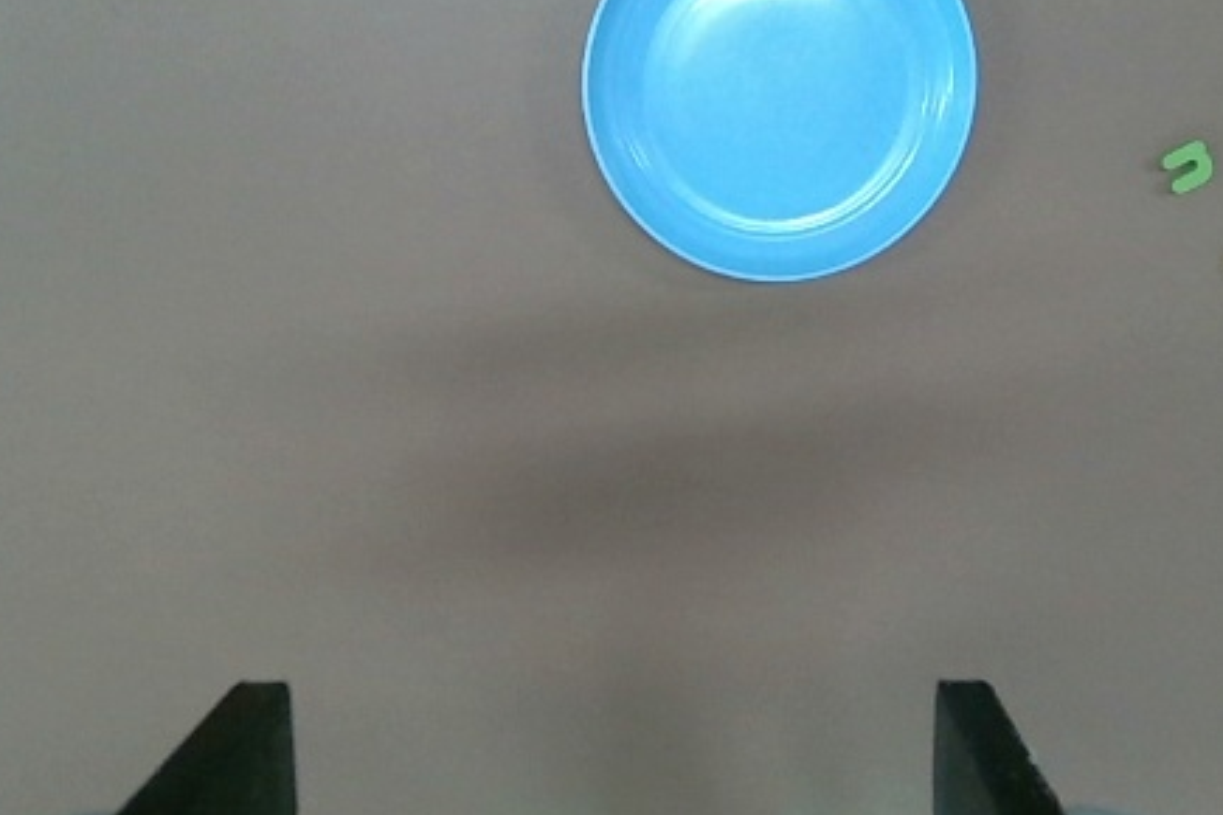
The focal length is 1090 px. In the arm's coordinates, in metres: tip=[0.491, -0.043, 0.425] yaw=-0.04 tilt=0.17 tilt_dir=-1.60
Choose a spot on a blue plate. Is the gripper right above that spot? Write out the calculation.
Blue plate: at (780, 82)
Going straight down, the gripper lands at: (663, 209)
Error right in the image ≈ 0.062 m
Error up in the image ≈ 0.063 m
Image right, in the arm's axes = (cos(yaw), sin(yaw)) = (cos(-0.04), sin(-0.04)) = (0.999, -0.040)
Image up, in the arm's axes = (-sin(yaw), cos(yaw)) = (0.040, 0.999)
Move = error right × image right + error up × image up = 0.062 × (0.999, -0.040) + 0.063 × (0.040, 0.999) = (0.064, 0.060) m
Target = tip + move = (0.491, -0.043) + (0.064, 0.060) = (0.555, 0.017) m
Length of the move = √(0.064² + 0.060²) = 0.088 m
Lined up (within 0.02 m)? 0.088 ≥ 0.02, so no
